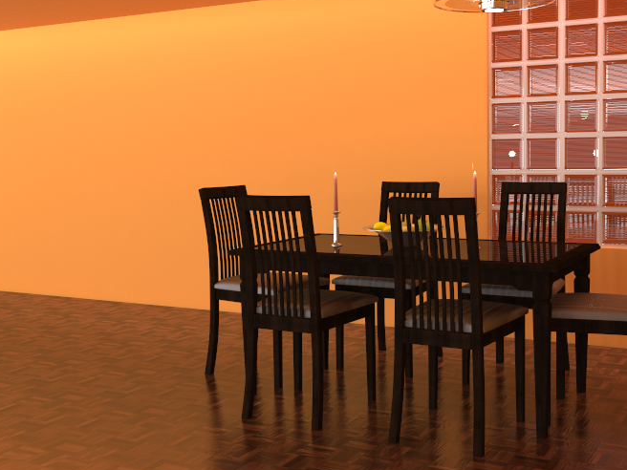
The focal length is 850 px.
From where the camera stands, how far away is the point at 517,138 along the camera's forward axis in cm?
412

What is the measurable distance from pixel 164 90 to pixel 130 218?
0.85m

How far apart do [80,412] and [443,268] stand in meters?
1.48

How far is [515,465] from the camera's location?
2534 millimetres

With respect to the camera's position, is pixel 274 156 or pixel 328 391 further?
pixel 274 156

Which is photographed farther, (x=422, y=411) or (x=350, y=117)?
(x=350, y=117)

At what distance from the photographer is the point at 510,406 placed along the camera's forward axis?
3111 millimetres

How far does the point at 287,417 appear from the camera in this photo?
304cm

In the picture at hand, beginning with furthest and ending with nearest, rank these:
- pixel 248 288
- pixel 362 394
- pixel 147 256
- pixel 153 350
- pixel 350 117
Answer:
pixel 147 256 → pixel 350 117 → pixel 153 350 → pixel 362 394 → pixel 248 288

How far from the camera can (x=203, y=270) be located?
5152mm

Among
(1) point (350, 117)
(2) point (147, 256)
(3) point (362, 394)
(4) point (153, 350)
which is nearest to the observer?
(3) point (362, 394)

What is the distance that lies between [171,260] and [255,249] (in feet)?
6.97

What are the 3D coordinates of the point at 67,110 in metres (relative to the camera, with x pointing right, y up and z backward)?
(-1.61, 0.82, -5.59)

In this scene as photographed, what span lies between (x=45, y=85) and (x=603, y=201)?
12.1 feet

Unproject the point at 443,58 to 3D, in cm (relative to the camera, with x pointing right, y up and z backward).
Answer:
(66, 90, -426)

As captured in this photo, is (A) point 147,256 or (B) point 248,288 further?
(A) point 147,256

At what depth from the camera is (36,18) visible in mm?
4770

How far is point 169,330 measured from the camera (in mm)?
4603

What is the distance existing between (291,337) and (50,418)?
1.50 meters

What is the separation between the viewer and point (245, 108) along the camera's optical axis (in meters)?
4.89

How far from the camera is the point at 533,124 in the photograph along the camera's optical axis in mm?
4082

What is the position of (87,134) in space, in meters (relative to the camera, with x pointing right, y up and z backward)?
(-1.46, 0.65, -5.51)

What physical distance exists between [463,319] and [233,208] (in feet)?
4.69
